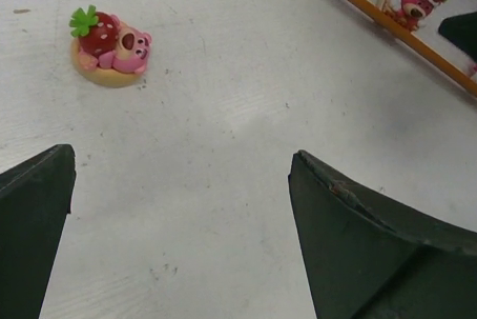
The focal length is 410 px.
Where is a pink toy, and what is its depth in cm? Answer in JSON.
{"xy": [408, 4], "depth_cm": 43.8}
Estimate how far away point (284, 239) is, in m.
0.36
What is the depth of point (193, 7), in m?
0.39
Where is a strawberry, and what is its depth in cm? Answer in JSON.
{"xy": [95, 28], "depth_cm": 28.9}
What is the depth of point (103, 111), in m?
0.33
